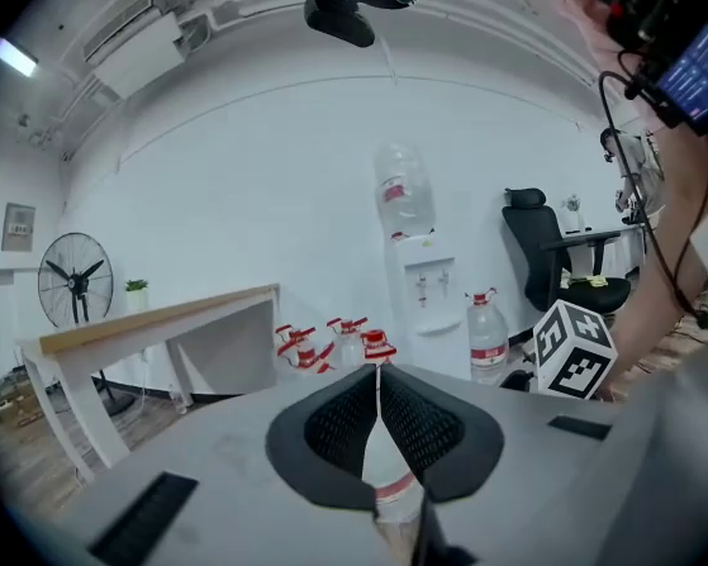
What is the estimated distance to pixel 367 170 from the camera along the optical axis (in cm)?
99.5

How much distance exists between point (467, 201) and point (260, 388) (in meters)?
1.761

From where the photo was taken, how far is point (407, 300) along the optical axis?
2.615 feet

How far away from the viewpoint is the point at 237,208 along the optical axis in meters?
1.000

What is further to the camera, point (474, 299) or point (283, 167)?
point (283, 167)

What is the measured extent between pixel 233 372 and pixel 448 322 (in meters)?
1.280

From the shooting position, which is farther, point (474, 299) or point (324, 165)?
point (324, 165)

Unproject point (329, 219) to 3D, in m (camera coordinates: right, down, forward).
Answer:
(-0.136, -0.346, 1.015)

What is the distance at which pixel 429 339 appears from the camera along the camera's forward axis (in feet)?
2.586

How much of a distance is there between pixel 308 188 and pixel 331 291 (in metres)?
0.599

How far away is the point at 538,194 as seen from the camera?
35.35 inches

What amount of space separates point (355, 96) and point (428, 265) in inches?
47.99

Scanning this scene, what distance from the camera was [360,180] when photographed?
99.9 centimetres

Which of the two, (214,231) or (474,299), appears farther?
(214,231)

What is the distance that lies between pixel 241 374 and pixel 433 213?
1.453 m

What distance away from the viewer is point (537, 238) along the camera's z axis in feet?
2.883

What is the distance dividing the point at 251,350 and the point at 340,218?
0.926 metres

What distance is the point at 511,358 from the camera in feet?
3.098

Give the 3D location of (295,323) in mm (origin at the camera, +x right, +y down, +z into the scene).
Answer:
(-328, 228, 1055)

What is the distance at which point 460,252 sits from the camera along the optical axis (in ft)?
3.426

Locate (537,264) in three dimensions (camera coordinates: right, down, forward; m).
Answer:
(1.081, -0.100, 0.838)
